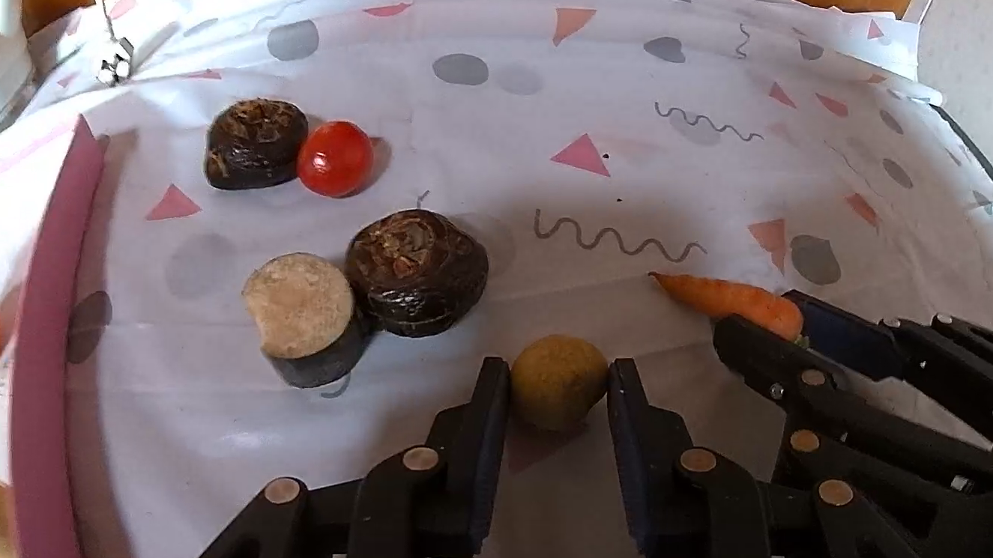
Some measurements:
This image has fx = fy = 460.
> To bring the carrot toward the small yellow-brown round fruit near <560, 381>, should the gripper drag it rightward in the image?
No.
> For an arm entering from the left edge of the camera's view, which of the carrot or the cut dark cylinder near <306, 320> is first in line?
The cut dark cylinder.
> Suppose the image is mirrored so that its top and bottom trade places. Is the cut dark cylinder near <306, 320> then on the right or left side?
Left.
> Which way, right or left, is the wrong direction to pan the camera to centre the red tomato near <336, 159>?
Right.
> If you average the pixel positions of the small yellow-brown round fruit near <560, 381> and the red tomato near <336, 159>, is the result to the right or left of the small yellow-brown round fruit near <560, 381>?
Left.
